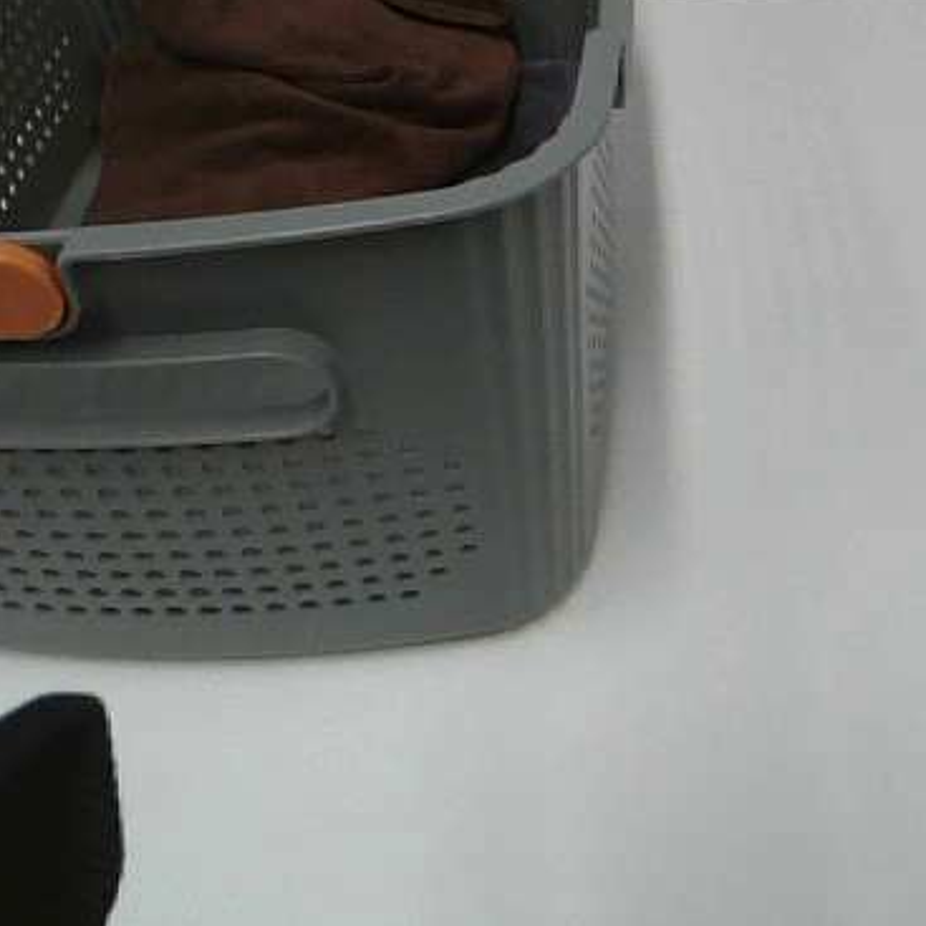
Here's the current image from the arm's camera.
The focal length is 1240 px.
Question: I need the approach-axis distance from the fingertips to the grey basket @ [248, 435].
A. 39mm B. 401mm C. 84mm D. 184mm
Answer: D.

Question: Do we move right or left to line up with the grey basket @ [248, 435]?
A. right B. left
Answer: B.

